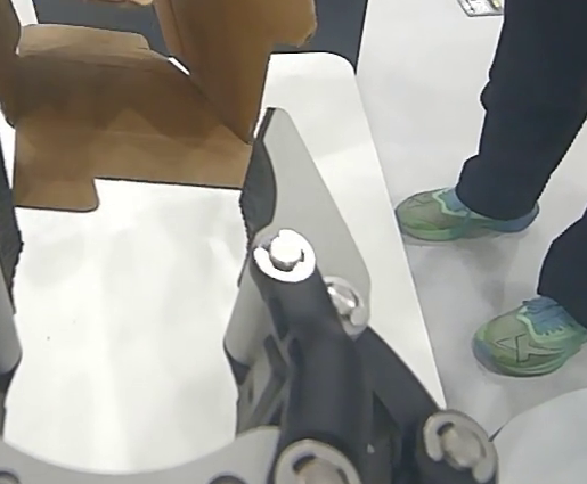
Estimate the distance between the camera and the spot at [332, 433]. Use centimeters. Answer: 7.3 cm
What depth does the camera see the spot at [90, 449] at? Use centimeters. Answer: 34.4 cm
In this picture, how far from the camera is the spot at [299, 375]? Use centimeters. Answer: 7.7 cm
The spot at [536, 150] — depth? Use centimeters. Answer: 111.2 cm
How far does the spot at [262, 343] lie from the point of view of this shot? Use centimeters. Answer: 8.9 cm
Which object has the greater depth, the spot at [424, 169] or the spot at [14, 435]? Answer: the spot at [424, 169]
